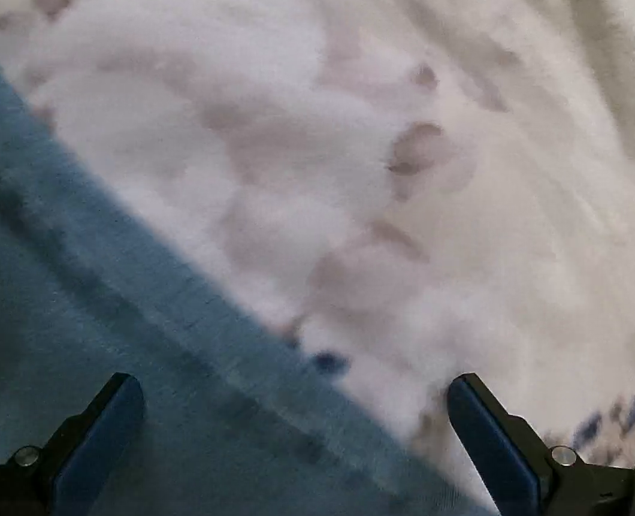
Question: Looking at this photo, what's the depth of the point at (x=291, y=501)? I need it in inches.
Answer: From the viewpoint of this photo, the point at (x=291, y=501) is 4 inches away.

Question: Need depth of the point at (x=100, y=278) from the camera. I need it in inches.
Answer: In this image, the depth of the point at (x=100, y=278) is roughly 3 inches.

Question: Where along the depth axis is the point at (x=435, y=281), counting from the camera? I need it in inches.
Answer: The estimated depth of the point at (x=435, y=281) from the camera is 4 inches.

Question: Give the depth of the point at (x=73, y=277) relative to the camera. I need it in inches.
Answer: The distance from the camera to the point at (x=73, y=277) is 3 inches.

